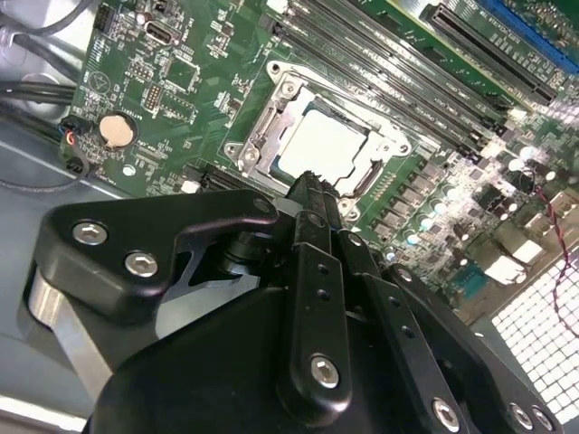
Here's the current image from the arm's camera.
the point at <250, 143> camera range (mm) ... 220
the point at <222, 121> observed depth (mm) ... 219
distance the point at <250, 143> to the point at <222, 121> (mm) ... 22
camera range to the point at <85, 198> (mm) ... 222
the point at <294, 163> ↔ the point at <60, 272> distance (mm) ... 170
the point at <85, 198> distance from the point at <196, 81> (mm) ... 100
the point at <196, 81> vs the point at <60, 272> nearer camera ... point at <60, 272>
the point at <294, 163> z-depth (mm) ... 224
